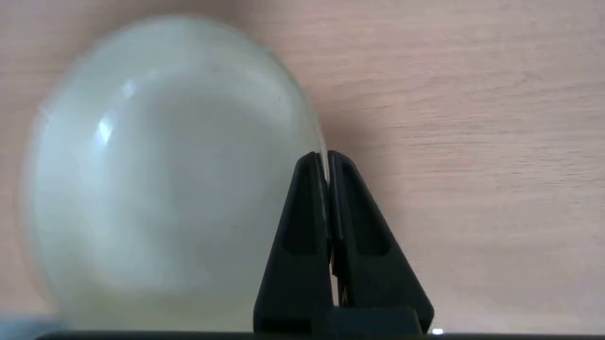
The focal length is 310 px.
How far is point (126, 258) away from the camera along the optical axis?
0.536 ft

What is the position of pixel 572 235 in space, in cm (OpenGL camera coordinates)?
(12.0, -2.9, -13.5)

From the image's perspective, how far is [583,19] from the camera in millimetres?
155

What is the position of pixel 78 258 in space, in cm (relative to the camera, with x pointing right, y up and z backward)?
(-11.6, -4.6, -15.9)

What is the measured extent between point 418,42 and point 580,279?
5.18 inches

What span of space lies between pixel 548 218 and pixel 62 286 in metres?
0.234

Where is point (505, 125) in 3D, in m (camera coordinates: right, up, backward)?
(0.099, 0.021, -0.148)

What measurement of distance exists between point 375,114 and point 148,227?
0.134 metres

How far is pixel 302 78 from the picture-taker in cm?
16.5

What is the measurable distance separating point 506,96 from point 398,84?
2.06 inches

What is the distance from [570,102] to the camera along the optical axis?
0.147m

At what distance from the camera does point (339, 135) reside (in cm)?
15.6

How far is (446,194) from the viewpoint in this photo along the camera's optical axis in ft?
0.474

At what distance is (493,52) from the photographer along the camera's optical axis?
0.513 feet

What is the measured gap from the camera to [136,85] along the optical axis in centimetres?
16.6

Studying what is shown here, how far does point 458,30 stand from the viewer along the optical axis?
0.161m

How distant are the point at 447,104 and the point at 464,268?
7.9 cm

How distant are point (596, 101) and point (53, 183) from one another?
0.274 meters
